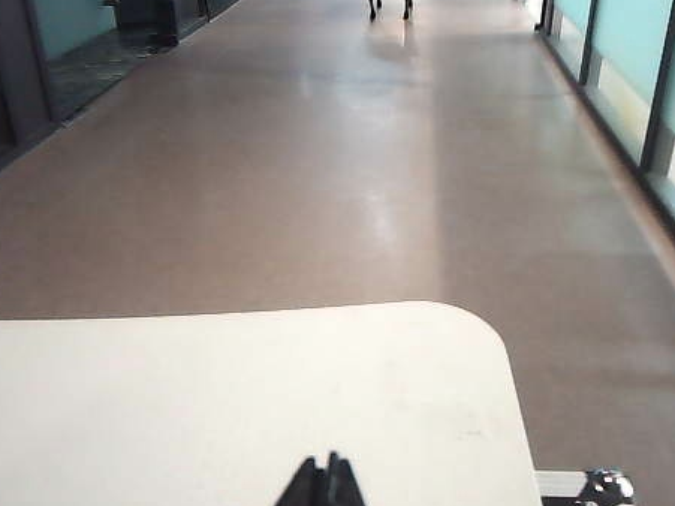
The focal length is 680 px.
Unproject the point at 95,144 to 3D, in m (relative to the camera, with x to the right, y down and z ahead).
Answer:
(-0.952, -0.430, 2.767)

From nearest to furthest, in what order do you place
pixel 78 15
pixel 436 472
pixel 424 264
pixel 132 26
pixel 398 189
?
pixel 436 472 → pixel 424 264 → pixel 398 189 → pixel 78 15 → pixel 132 26

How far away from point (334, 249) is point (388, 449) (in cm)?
169.8

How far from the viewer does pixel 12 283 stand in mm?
1891

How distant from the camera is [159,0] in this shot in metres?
3.945

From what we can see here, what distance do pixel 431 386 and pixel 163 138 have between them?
8.654ft

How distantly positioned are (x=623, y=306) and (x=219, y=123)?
1894mm

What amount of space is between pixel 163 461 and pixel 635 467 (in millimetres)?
1176

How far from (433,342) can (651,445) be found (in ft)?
3.677

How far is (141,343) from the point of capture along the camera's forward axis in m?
0.403

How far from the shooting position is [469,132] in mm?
2856

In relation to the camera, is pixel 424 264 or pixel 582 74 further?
pixel 582 74

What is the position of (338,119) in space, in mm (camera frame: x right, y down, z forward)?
(6, -597, 3015)

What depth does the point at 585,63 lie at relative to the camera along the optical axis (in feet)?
10.514

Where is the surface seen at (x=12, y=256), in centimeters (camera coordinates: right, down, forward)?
(-91.4, 0.8, 202.0)

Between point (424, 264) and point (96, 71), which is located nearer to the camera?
point (424, 264)

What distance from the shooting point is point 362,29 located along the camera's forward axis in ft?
14.987

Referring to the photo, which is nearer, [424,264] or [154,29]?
[424,264]

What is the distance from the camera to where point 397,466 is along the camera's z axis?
12.44 inches

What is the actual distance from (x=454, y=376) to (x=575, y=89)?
331.5cm

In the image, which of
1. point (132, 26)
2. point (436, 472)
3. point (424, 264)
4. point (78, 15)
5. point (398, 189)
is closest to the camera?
point (436, 472)

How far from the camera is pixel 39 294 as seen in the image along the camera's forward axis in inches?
72.62

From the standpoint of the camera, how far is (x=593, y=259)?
1.940 metres
